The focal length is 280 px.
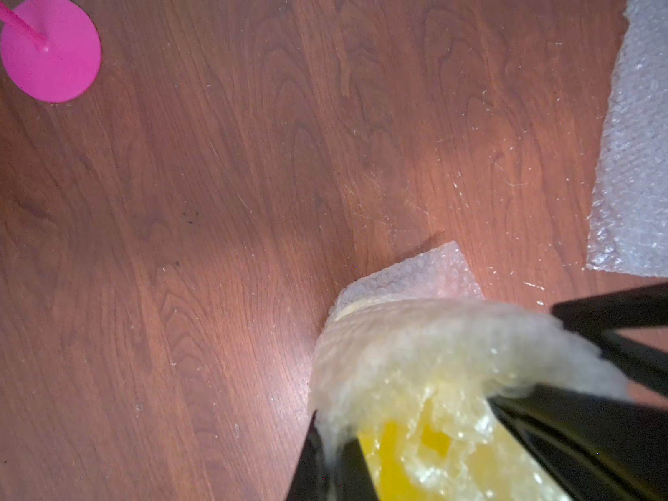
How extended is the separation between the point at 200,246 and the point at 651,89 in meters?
0.398

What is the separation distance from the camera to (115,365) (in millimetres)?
228

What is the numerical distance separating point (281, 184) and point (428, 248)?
0.132 meters

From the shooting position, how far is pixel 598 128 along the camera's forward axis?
9.43 inches

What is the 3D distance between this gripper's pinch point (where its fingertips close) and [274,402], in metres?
0.164

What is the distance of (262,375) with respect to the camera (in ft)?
0.765

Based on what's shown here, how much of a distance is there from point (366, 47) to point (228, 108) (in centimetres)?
12.0

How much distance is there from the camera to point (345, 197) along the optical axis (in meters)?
0.232

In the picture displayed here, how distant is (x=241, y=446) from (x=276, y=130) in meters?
0.248

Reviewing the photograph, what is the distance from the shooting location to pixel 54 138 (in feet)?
0.726

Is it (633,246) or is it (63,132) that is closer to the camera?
(63,132)

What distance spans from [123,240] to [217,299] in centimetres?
8.6

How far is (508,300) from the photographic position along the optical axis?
241 mm

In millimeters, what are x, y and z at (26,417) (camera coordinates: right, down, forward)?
(-252, 128, 226)

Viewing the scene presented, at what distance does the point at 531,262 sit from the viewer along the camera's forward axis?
0.241 metres

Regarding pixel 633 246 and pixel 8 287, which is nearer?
pixel 8 287

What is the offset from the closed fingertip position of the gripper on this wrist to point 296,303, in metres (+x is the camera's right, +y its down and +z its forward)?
(-0.032, -0.011, 0.139)

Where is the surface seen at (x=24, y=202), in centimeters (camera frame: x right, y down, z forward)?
(-24.4, -3.5, 22.1)

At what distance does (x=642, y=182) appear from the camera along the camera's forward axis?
0.242m

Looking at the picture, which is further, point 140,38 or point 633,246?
point 633,246

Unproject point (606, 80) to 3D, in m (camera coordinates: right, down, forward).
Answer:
(0.230, -0.134, 0.239)

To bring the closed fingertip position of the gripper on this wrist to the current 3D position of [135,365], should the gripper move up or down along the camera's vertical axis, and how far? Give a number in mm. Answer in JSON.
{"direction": "down", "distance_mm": 36}

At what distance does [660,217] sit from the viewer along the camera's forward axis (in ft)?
0.802

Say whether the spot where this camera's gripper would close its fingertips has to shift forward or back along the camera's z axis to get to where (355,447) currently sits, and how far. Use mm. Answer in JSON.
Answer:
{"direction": "back", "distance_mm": 21}

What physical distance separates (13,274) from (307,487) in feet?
0.979
